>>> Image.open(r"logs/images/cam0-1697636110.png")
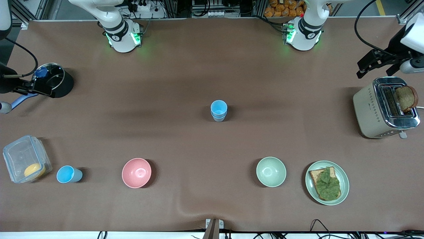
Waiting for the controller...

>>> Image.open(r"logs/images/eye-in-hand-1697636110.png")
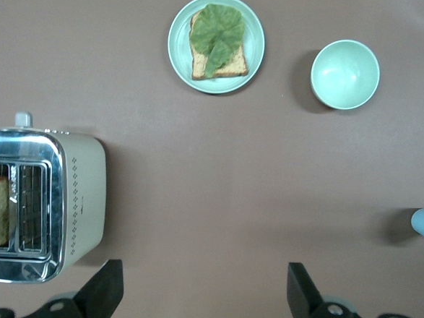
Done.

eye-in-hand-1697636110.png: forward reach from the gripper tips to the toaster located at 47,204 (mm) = 278
